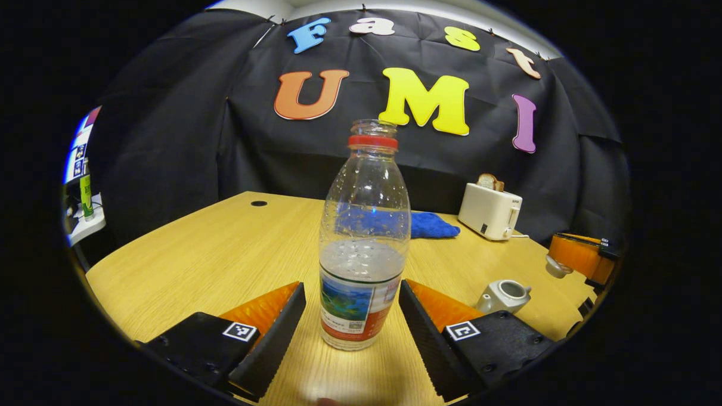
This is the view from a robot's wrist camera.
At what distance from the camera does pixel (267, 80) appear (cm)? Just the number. 55.4
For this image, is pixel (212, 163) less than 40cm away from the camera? Nope
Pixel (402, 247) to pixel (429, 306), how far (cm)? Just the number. 5.1
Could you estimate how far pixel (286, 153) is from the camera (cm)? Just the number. 62.5
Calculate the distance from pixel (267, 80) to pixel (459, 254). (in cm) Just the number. 94.4
